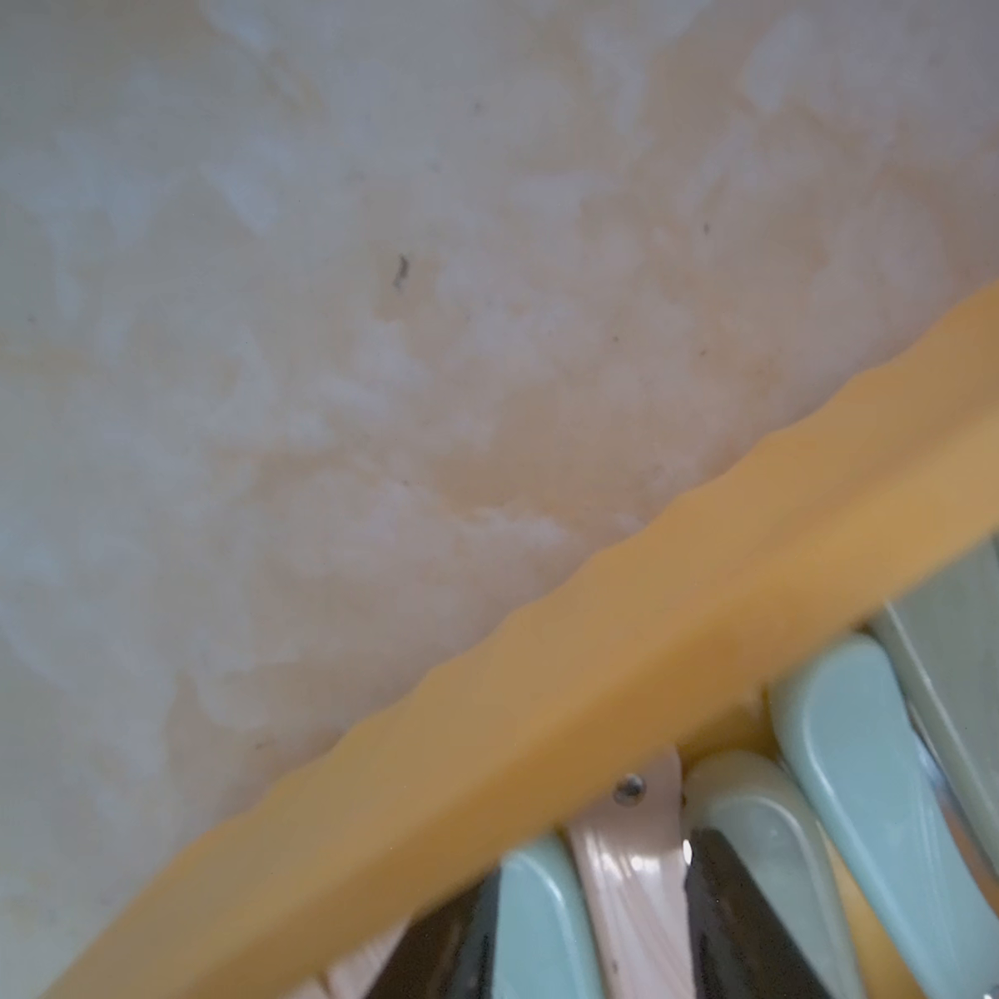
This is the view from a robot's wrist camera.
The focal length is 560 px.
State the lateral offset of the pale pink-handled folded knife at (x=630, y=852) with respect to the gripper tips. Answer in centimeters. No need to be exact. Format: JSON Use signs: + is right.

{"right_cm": 1}

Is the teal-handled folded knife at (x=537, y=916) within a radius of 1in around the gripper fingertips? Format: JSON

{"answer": true}

